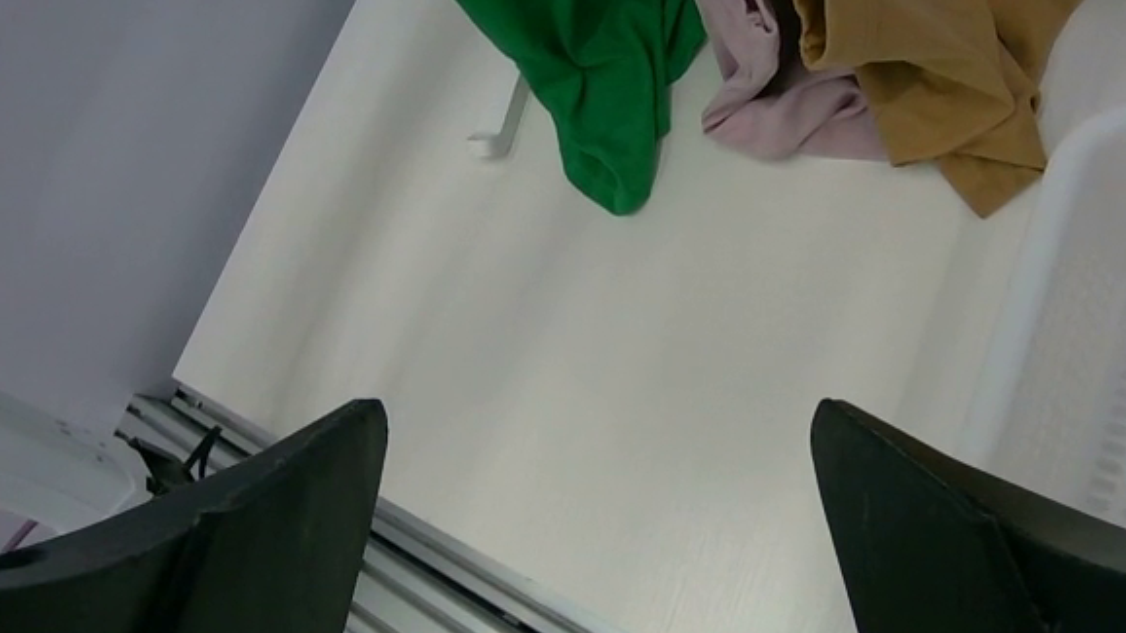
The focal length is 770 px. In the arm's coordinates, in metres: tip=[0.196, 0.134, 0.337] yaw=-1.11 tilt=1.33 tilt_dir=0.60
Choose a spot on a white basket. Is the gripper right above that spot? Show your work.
White basket: at (1097, 396)
Where the gripper would land: (902, 564)
Gap right in the picture ≈ 0.108 m
Gap up in the picture ≈ 0.072 m
Picture right, in the arm's axes = (cos(yaw), sin(yaw)) = (cos(-1.11), sin(-1.11)) = (0.445, -0.896)
Picture up, in the arm's axes = (-sin(yaw), cos(yaw)) = (0.896, 0.445)
Move = gap right × picture right + gap up × picture up = 0.108 × (0.445, -0.896) + 0.072 × (0.896, 0.445) = (0.113, -0.065) m
Goal = tip + move = (0.196, 0.134) + (0.113, -0.065) = (0.309, 0.069) m
Length of the move = √(0.113² + (-0.065)²) = 0.130 m
Lined up (within 0.02 m)? 0.130 ≥ 0.02, so no
